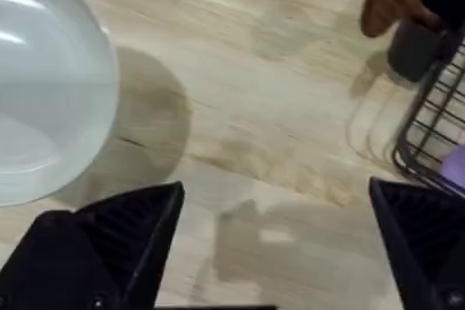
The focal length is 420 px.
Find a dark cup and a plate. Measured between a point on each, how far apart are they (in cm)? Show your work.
Dark cup: at (419, 50), depth: about 38.4 cm
Plate: at (0, 89), depth: about 29.7 cm
Difference in the image plane: about 33.5 cm
Depth difference = 38.4 - 29.7 = 8.7 cm
Total distance = sqrt(difference in the image plane^2 + depth difference^2) = sqrt(33.5^2 + 8.7^2) = 34.6 cm
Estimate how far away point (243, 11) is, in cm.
48.1
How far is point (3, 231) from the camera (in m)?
0.42
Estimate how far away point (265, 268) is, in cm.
42.9
